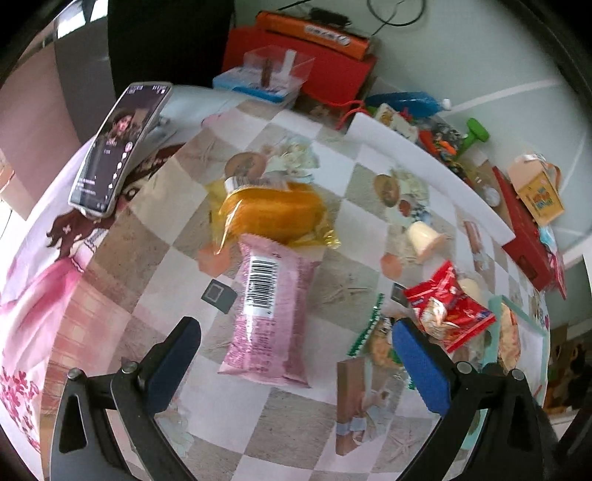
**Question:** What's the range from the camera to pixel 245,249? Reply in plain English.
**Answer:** From where the picture was taken, pixel 245,249 is about 16.2 cm away.

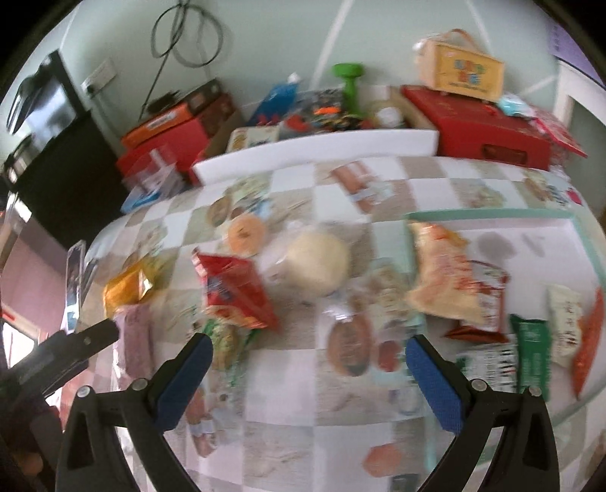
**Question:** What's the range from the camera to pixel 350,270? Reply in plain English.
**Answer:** From where the picture was taken, pixel 350,270 is about 22.3 cm away.

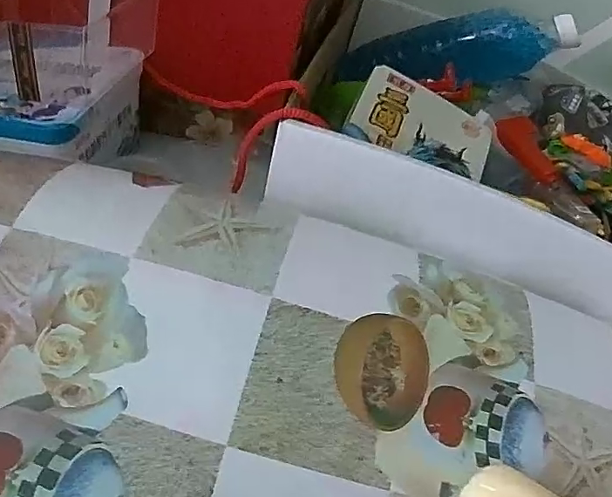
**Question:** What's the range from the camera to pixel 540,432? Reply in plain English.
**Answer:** From where the picture was taken, pixel 540,432 is about 20.6 cm away.

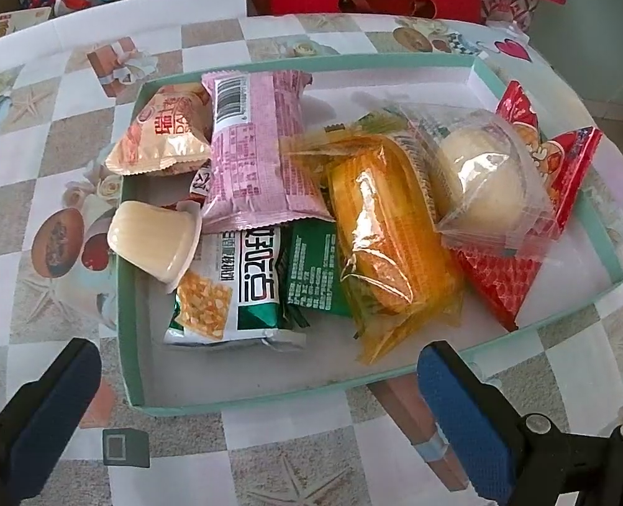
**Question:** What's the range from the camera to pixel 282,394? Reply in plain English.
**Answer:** From where the picture was taken, pixel 282,394 is about 16.9 cm away.

